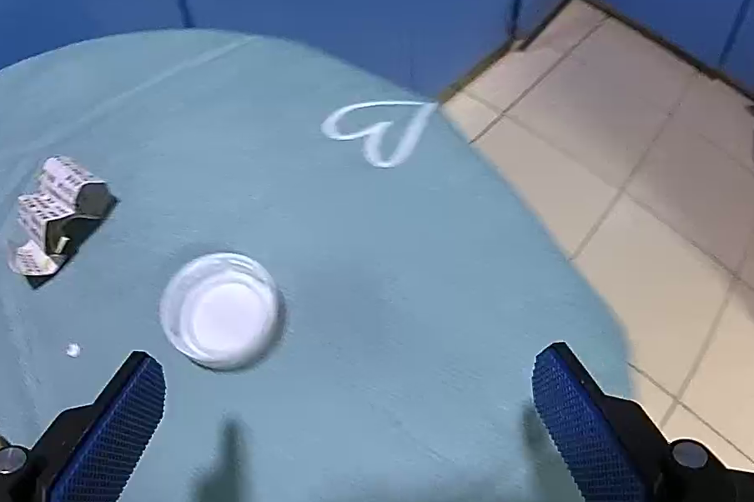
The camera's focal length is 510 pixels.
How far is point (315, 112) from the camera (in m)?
0.237
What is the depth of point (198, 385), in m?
0.163
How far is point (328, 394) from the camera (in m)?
0.158
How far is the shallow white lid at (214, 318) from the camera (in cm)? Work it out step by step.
Real span ≈ 4.1 cm
Edge pixels: (190, 359), (252, 259)
Span in the image = √((252 - 190)² + (359 - 259)²) = 118 px
Distance from the camera = focal length × real span / span in the image = 510 × 4.1 / 118 = 17.7 cm
